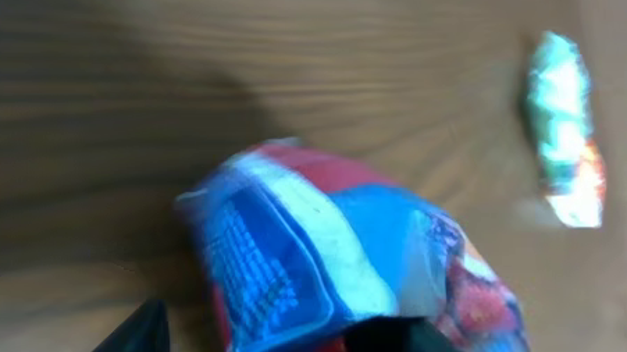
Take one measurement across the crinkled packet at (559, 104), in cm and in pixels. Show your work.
Real size ≈ 19.9 cm
Opposite edges: (548, 32), (580, 227)
Size in the image = √((580 − 548)² + (227 − 32)²) = 198 px
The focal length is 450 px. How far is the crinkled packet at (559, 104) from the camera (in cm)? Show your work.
Depth = focal length × real size / size in the image = 450 × 19.9 / 198 = 45.2 cm
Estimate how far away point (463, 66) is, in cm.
35.6
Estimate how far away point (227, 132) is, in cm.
19.3
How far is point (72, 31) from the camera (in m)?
0.15
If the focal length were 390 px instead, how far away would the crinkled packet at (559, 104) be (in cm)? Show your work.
Depth = focal length × real size / size in the image = 390 × 19.9 / 198 = 39.2 cm
